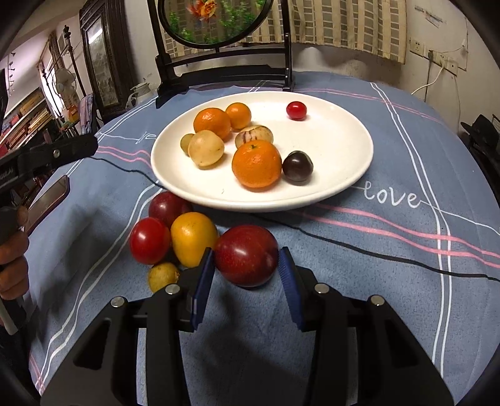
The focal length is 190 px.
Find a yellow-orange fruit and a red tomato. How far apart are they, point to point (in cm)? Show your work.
Yellow-orange fruit: at (194, 239), depth: about 12.1 cm
Red tomato: at (150, 240), depth: about 11.0 cm
Gap in the image plane: about 2.7 cm
Depth gap = 12.1 - 11.0 = 1.1 cm
Total distance = sqrt(gap in the image plane^2 + depth gap^2) = sqrt(2.7^2 + 1.1^2) = 2.9 cm
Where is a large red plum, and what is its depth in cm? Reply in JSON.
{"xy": [247, 256], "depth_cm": 10.4}
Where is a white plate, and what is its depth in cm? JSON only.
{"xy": [337, 156], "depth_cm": 18.9}
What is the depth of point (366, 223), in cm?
13.9
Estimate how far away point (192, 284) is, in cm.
8.1
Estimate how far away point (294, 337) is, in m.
0.097
